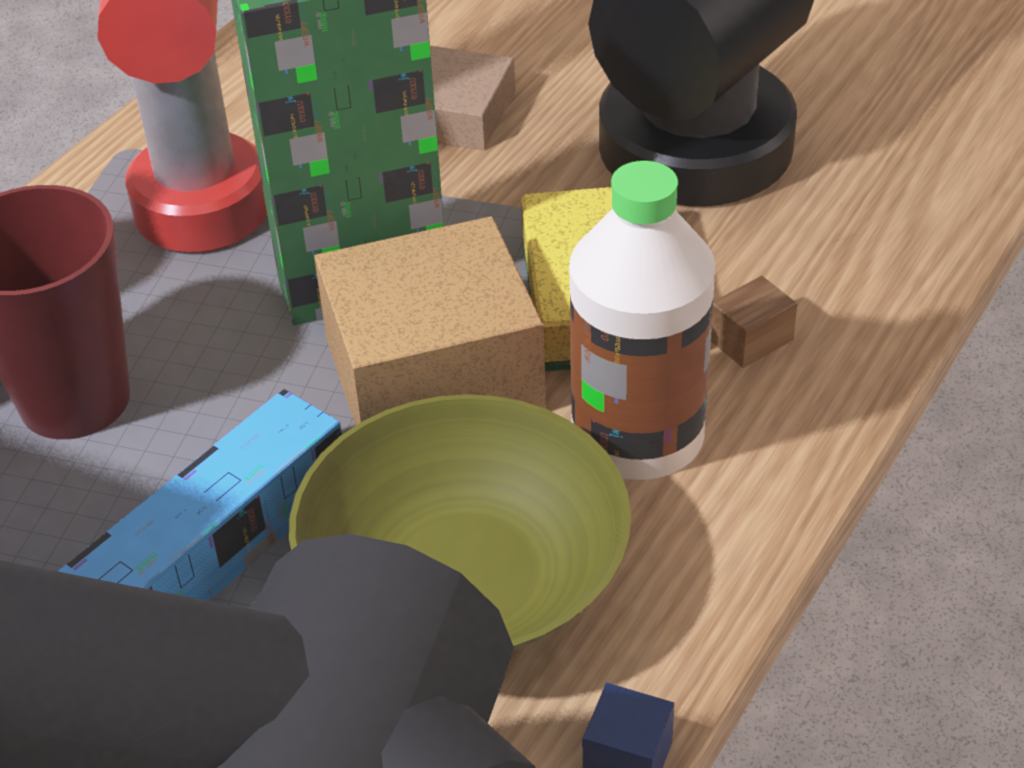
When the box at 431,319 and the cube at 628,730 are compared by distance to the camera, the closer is the cube.
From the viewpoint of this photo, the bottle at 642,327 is 81.0 cm away.
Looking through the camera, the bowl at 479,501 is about 86.9 cm away.
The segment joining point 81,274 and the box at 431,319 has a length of 17.3 cm.
